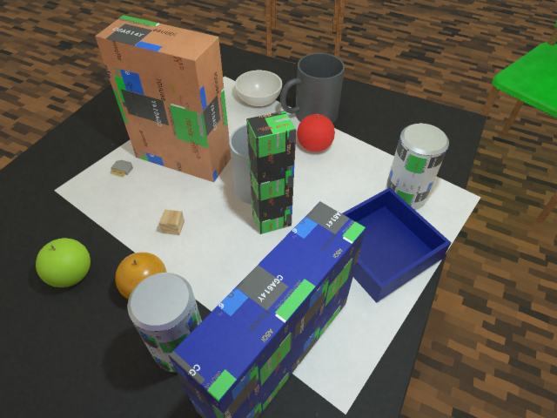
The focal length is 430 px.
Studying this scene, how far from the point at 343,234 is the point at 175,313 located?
18.4cm

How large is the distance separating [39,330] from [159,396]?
0.183 m

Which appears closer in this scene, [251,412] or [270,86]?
[251,412]

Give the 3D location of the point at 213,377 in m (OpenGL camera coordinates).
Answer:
(-0.051, -0.134, -0.342)

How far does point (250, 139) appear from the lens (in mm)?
528

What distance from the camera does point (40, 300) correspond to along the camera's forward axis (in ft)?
1.861

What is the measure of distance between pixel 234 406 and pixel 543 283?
154.0 cm

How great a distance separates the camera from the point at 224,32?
2674 millimetres

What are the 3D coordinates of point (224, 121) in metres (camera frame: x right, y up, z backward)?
(-0.084, 0.137, -0.672)

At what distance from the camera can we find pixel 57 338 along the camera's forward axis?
0.535 metres

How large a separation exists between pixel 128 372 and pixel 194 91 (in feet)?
1.187

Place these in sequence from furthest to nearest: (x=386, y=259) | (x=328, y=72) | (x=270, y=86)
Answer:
(x=270, y=86), (x=328, y=72), (x=386, y=259)

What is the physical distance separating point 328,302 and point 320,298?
0.147 feet

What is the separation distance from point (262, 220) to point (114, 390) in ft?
0.920

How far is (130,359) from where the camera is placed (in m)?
0.518

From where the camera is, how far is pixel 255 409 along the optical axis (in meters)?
0.446

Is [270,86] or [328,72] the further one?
[270,86]

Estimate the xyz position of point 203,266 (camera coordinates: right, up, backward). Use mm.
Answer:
(-105, -80, -603)

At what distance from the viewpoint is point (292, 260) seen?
412mm

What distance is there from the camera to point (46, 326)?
1.785 ft

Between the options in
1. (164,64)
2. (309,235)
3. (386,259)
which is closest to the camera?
(309,235)

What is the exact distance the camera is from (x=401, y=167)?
616mm
